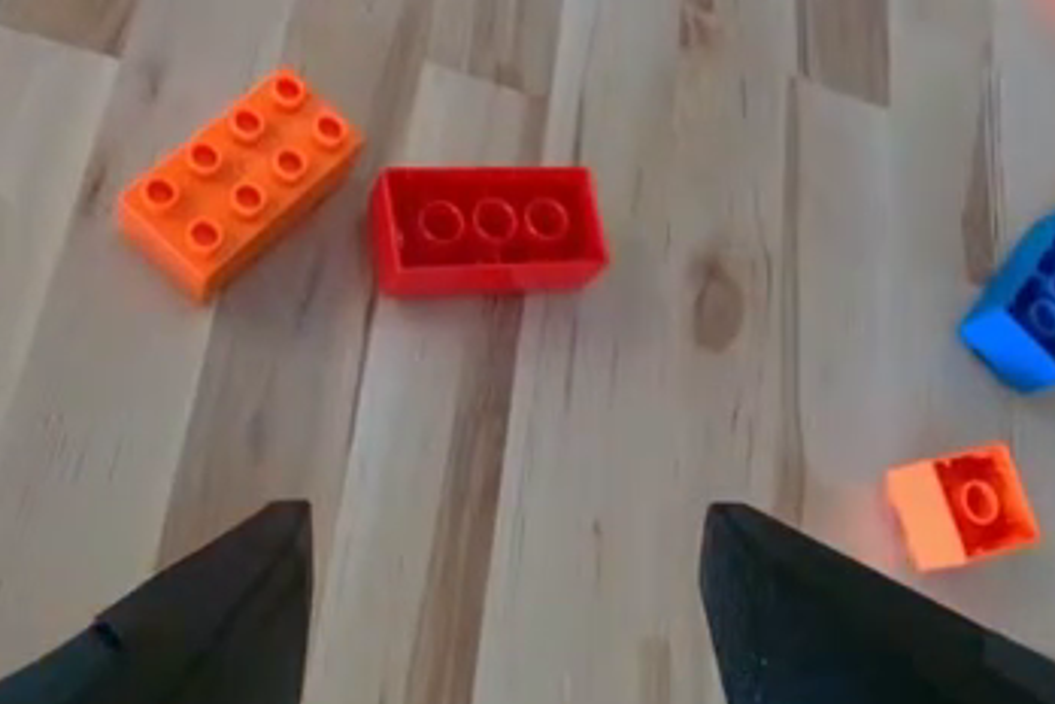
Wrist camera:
The true width of the red block near column 477, row 232 is 36 millimetres.
The depth of the red block near column 477, row 232 is 276 millimetres.
The estimate for the length of the red block near column 477, row 232 is 68 millimetres.
